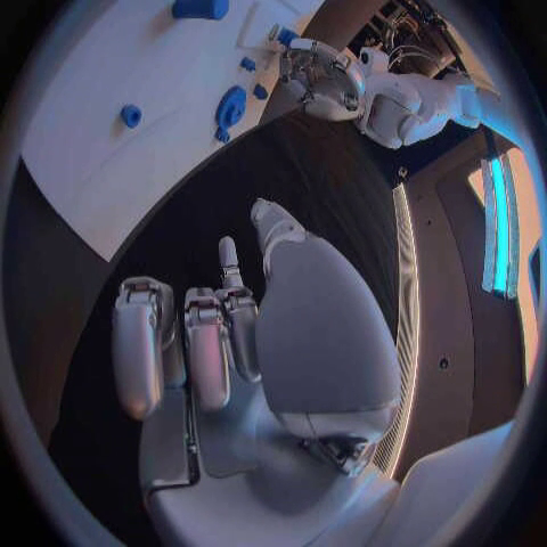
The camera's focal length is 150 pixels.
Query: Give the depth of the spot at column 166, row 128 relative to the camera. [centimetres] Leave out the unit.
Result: 12.2
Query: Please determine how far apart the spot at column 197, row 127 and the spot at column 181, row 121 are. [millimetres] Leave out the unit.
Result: 37
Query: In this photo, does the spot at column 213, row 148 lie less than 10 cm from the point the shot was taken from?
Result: No
